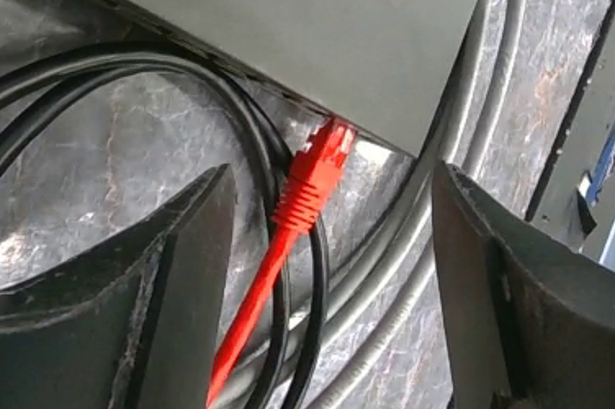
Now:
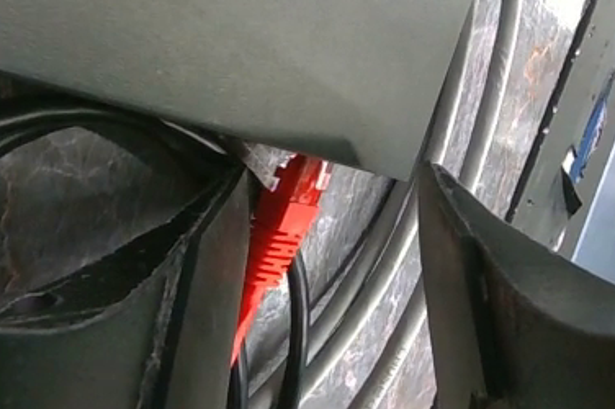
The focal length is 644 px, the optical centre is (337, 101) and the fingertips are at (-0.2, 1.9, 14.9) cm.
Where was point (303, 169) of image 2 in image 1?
[330, 135]
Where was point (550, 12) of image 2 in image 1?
[559, 41]
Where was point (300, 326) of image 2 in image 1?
[321, 288]
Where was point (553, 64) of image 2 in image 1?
[564, 89]
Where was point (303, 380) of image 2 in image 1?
[321, 335]
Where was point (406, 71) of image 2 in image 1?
[415, 60]
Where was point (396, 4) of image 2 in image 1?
[406, 4]
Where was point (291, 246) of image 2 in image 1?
[318, 200]
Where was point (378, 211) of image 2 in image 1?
[398, 195]
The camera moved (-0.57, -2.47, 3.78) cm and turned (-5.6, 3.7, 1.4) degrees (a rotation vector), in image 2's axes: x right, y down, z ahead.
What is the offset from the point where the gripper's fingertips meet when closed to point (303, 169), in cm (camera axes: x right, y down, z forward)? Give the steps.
Same point in image 1: (330, 135)
Lens distortion: small
Corrected for the turn = (330, 135) rotated by (5.6, -3.7, -1.4) degrees = (288, 73)
Parallax in y = 73 − 169 = -96 px
Pixels from centre = 73 − 101 = -28 px
Depth = (focal length × move down − pixels from centre × move ahead) ÷ parallax = (644 × (-2.47) − (-28) × 3.78) ÷ (-96) = (-1590.68 − (-105.84)) ÷ (-96) = -1484.84 ÷ (-96) = 15.5 cm
Right of the camera = (x − centre x) × depth ÷ focal length = (303 − 337) × 15.5 ÷ 644 = -0.8 cm
Down from the camera = (y − centre y) × depth ÷ focal length = (169 − 101) × 15.5 ÷ 644 = 1.6 cm
Offset = (right, down, depth) − fingertips = (-0.8, 1.6, 15.5) − (-0.2, 1.9, 14.9) = (-0.6, -0.3, 0.6) cm
Between the fingers? yes
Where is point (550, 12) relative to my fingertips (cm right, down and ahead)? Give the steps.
Same point in image 1: (559, 41)
Lens distortion: small
Corrected for the turn = (559, 41) rotated by (5.6, -3.7, -1.4) degrees = (514, -26)
Parallax in y = -26 − 12 = -38 px
Pixels from centre = -26 − 101 = -127 px
Depth = (focal length × move down − pixels from centre × move ahead) ÷ parallax = (644 × (-2.47) − (-127) × 3.78) ÷ (-38) = (-1590.68 − (-480.06)) ÷ (-38) = -1110.62 ÷ (-38) = 29.2 cm
Right of the camera = (x − centre x) × depth ÷ focal length = (550 − 337) × 29.2 ÷ 644 = 9.7 cm
Down from the camera = (y − centre y) × depth ÷ focal length = (12 − 101) × 29.2 ÷ 644 = -4.0 cm
Offset = (right, down, depth) − fingertips = (9.7, -4.0, 29.2) − (-0.2, 1.9, 14.9) = (9.9, -5.9, 14.3) cm
Between the fingers? no
